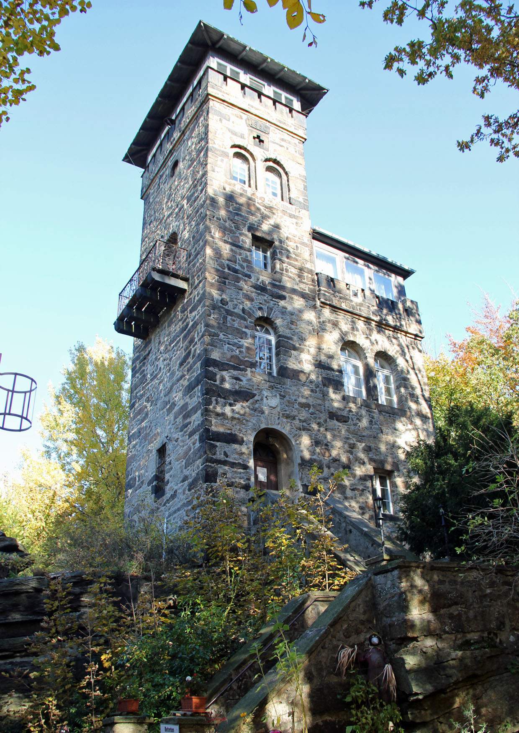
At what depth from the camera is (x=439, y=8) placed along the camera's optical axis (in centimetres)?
820

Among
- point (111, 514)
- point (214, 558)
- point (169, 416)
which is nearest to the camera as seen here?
point (214, 558)

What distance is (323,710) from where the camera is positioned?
17.0 feet

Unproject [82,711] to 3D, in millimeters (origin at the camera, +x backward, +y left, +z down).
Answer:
(-6777, 1973, 3837)

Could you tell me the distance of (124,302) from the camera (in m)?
15.6

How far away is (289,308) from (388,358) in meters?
3.73

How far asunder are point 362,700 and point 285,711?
716mm

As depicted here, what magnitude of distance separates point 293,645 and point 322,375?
29.4ft

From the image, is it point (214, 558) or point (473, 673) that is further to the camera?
point (214, 558)

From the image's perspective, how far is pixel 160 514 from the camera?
41.6 feet

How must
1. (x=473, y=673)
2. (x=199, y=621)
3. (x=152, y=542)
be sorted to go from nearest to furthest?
(x=473, y=673) < (x=199, y=621) < (x=152, y=542)

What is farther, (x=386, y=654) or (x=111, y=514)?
(x=111, y=514)

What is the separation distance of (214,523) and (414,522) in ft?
12.0

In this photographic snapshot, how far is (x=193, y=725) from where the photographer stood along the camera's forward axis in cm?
552

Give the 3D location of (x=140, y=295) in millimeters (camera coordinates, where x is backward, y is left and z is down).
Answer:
(-14297, 2786, -1666)

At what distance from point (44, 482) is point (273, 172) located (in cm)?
1142

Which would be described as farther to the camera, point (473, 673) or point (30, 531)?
point (30, 531)

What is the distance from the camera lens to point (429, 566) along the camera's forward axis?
578cm

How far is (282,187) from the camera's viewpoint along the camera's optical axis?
15992 mm

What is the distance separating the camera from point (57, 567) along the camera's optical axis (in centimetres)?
1037

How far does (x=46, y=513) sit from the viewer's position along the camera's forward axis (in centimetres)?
1806

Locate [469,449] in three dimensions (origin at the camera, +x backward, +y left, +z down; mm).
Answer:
(-10234, -3529, 1390)

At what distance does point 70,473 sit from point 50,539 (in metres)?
5.15
